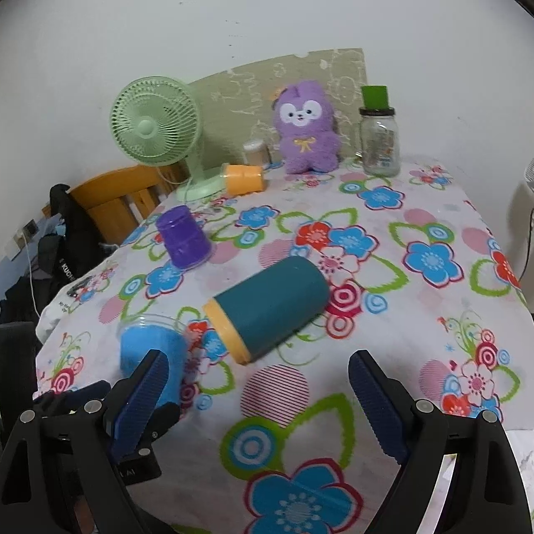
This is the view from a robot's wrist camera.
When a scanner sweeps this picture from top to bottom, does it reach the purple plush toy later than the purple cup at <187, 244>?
No

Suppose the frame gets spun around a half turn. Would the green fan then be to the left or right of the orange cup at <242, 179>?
Right

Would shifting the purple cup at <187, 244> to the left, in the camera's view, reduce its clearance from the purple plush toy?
No

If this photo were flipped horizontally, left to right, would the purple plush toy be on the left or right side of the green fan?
Left

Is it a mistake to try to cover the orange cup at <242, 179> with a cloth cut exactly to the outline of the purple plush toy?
No

